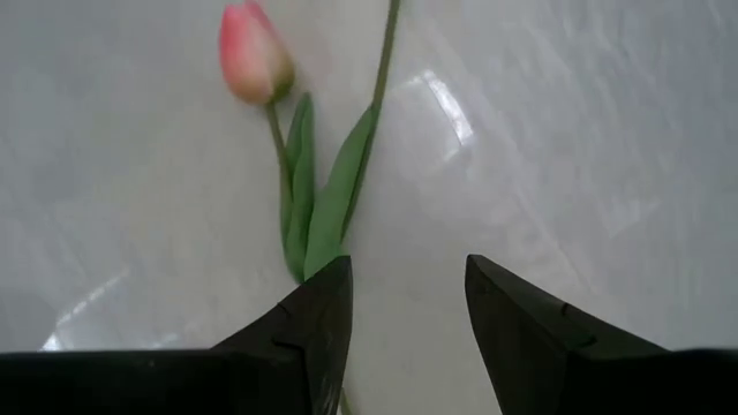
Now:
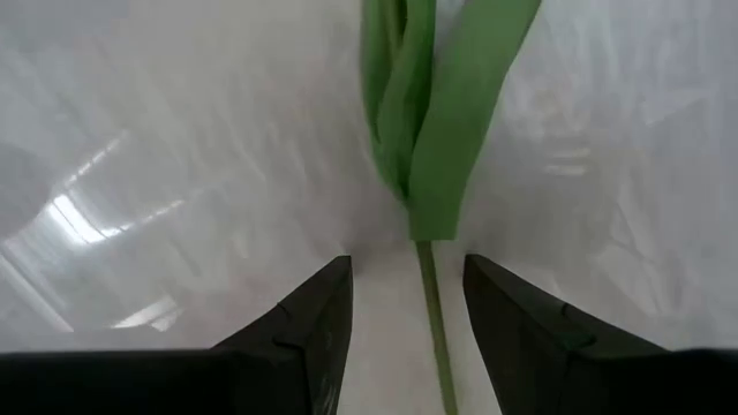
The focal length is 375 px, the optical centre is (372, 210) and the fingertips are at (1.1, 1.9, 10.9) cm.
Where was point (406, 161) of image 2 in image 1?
[301, 263]
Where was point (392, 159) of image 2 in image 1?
[293, 264]
